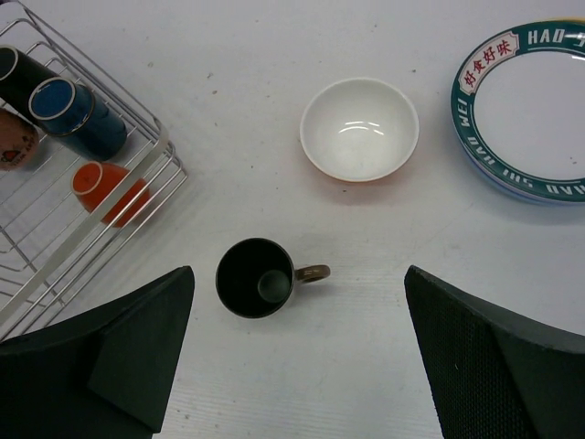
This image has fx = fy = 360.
Input: Does moving the dark blue mug at column 71, row 114 a short way to the left in the image take it farther from the brown mug at column 257, row 276?
A) no
B) yes
Output: B) yes
Input: If the picture were mirrored top-to-bottom, would the brown mug at column 257, row 276 then sit nearer the top edge than the dark blue mug at column 71, row 114?
A) no
B) yes
Output: B) yes
Input: If the dark blue mug at column 71, row 114 rolls and bumps the brown mug at column 257, row 276, does the brown mug at column 257, row 276 get pushed left or right as the camera sees it?
A) right
B) left
Output: A) right
Input: If horizontal pixel positions are counted from the image's left edge, is the orange mug at column 96, row 178's value smaller or larger than the gripper's?
A) larger
B) smaller
Output: B) smaller
